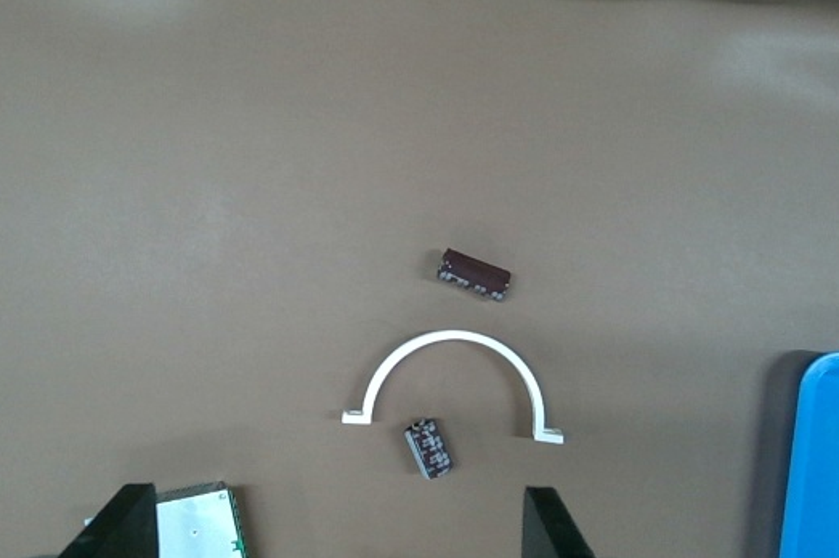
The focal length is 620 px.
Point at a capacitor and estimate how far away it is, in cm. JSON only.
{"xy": [474, 274], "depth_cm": 55.5}
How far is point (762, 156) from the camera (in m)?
0.576
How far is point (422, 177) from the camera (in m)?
0.579
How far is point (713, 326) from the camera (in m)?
0.576
